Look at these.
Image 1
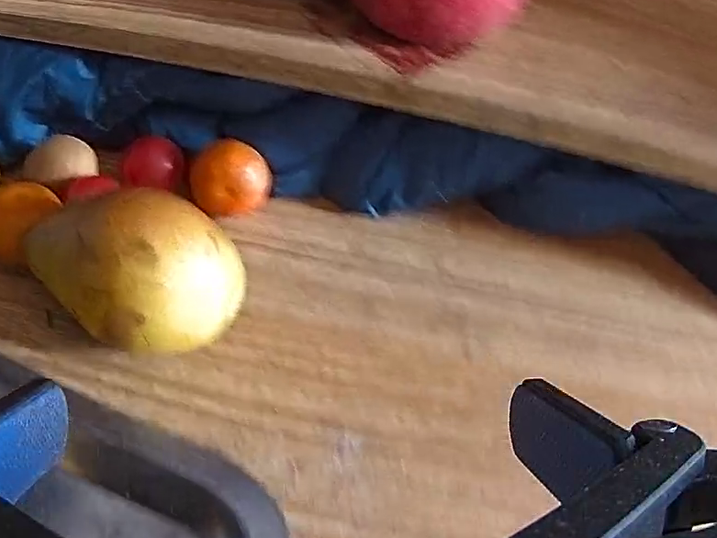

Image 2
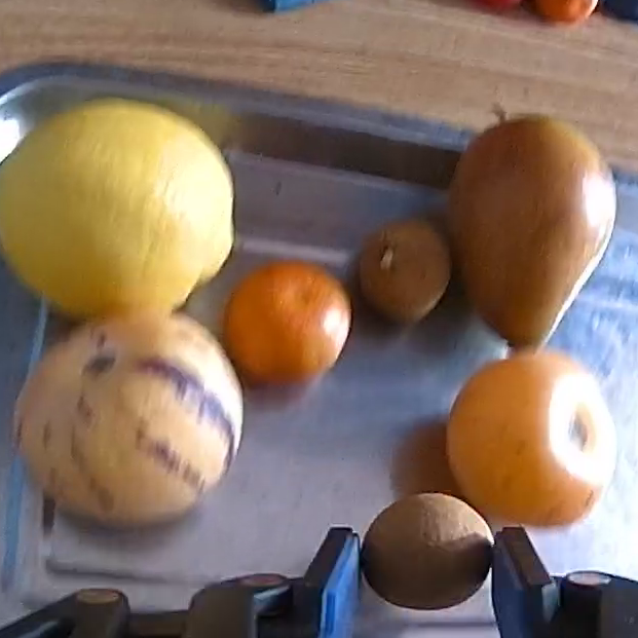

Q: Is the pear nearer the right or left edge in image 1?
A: left
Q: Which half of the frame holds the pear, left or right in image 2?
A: right
